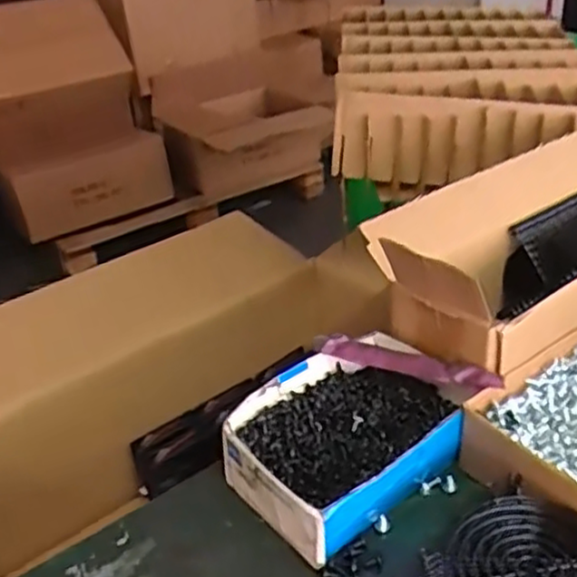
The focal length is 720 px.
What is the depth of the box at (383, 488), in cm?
49.6
